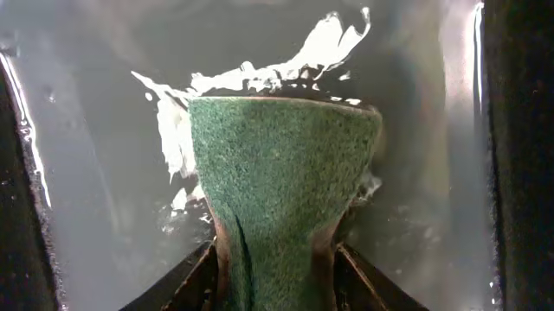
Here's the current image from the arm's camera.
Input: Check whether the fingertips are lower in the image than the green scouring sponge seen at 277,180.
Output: Yes
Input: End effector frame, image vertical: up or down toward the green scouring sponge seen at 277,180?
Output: Up
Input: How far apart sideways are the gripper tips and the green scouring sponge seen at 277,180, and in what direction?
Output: 0.1 cm to the right
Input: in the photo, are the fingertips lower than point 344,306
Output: No
